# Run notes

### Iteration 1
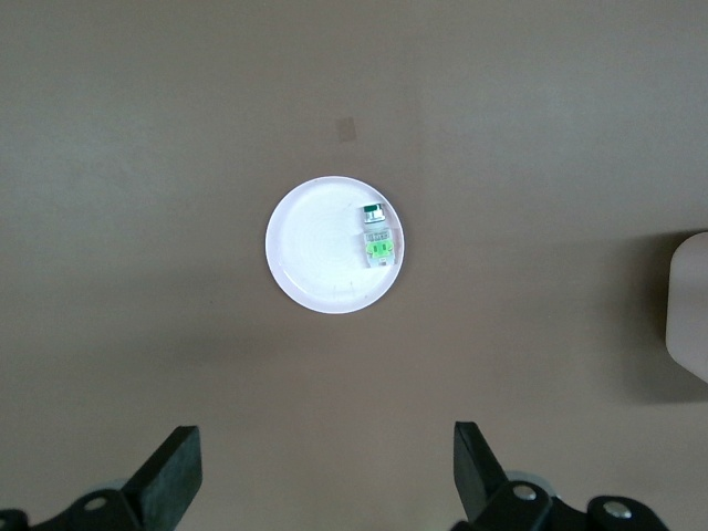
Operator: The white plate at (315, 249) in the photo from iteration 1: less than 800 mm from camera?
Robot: Yes.
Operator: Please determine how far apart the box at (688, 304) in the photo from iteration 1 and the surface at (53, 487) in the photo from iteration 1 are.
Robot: 947 mm.

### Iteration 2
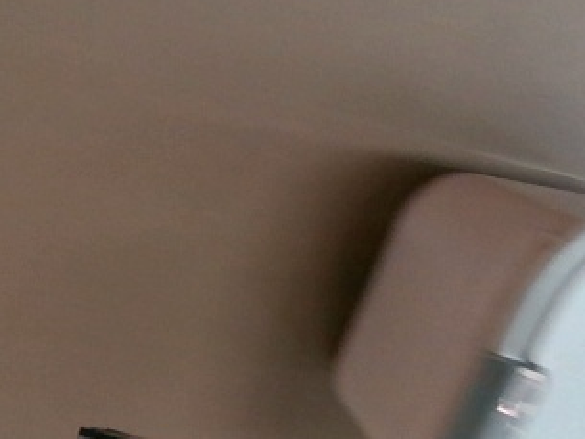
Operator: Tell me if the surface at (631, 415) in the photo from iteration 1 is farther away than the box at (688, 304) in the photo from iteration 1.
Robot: Yes.
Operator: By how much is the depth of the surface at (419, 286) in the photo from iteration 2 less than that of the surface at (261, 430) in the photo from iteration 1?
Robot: 170 mm.
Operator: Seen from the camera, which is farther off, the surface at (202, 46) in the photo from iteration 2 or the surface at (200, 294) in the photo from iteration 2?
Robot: The surface at (200, 294) in the photo from iteration 2.
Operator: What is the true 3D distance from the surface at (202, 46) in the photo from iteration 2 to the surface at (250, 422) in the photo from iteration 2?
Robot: 280 mm.
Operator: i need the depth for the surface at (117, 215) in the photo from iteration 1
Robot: 582 mm.
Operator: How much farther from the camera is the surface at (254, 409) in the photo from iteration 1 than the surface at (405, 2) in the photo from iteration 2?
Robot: 177 mm.
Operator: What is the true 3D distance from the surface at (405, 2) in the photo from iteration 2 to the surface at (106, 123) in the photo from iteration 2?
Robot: 190 mm.
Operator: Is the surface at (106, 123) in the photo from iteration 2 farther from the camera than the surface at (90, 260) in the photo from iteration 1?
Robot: No.
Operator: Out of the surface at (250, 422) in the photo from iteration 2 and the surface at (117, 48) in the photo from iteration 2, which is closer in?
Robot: The surface at (117, 48) in the photo from iteration 2.
